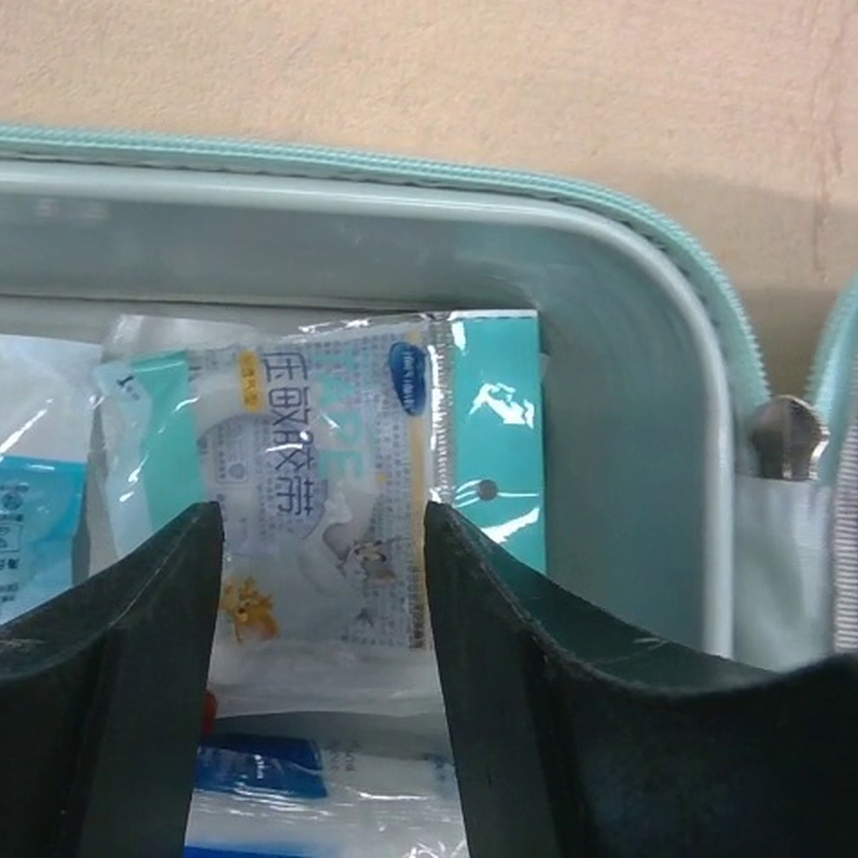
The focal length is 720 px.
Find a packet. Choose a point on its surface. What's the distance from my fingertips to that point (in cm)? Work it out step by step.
Where the fingertips would meet: at (322, 520), depth ≈ 14.9 cm
Packet: at (321, 433), depth ≈ 15.3 cm
Forward = object depth − fingertip depth = 15.3 − 14.9 = 0.4 cm
Right of the fingertips ≈ 0.0 cm
Down from the fingertips ≈ -1.8 cm
Distance = √(forward² + right² + down²) = √(0.4² + 0.0² + (-1.8)²) = 1.8 cm
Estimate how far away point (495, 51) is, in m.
0.200
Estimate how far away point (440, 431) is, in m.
0.159
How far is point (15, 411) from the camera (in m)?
0.153
